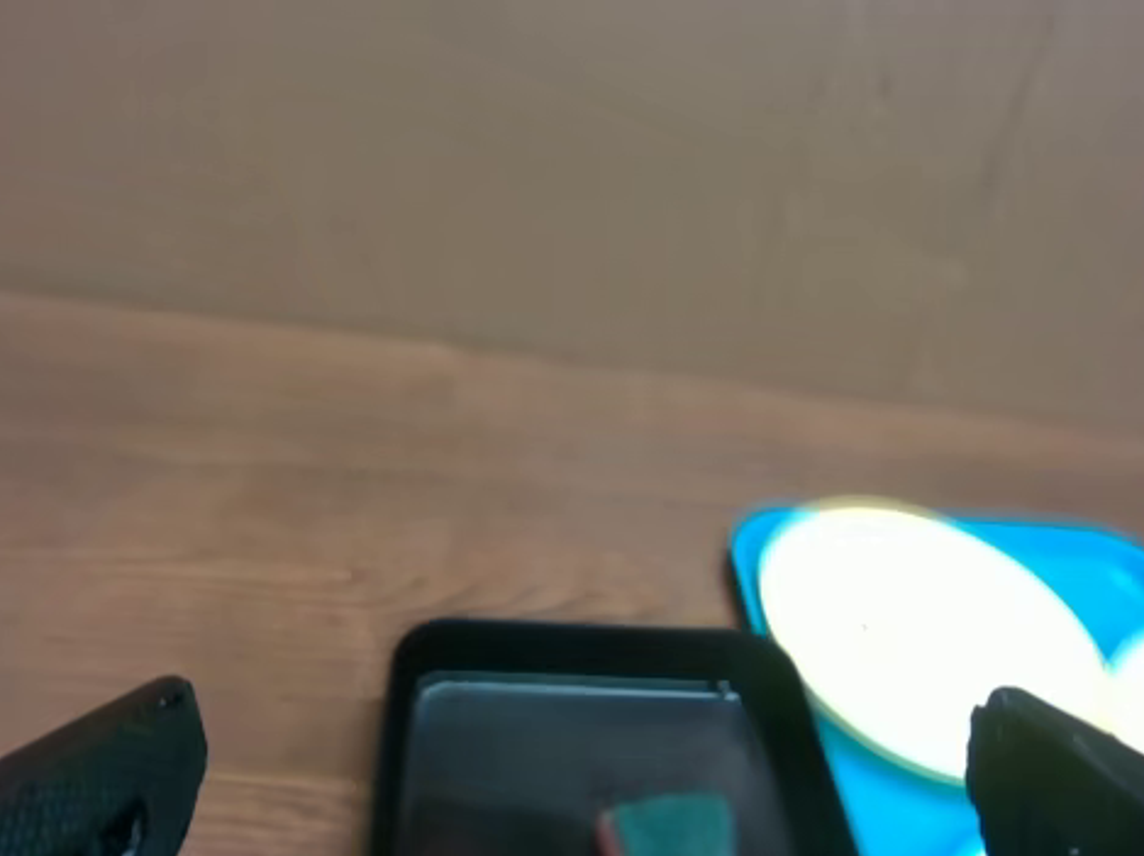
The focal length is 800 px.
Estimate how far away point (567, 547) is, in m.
0.471
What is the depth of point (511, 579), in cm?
44.4
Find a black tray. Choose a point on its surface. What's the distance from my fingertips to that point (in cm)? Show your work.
Where the fingertips would meet: pixel (581, 721), depth ~ 9.5 cm
Black tray: pixel (554, 720), depth ~ 37.1 cm
Ahead = object depth - fingertip depth = 37.1 - 9.5 = 27.6 cm
Right of the fingertips ~ -1.5 cm
Down from the fingertips ~ 9.7 cm
Total distance = sqrt(ahead**2 + right**2 + down**2) = sqrt(27.6**2 + (-1.5)**2 + 9.7**2) = 29.3 cm
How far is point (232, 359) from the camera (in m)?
0.567
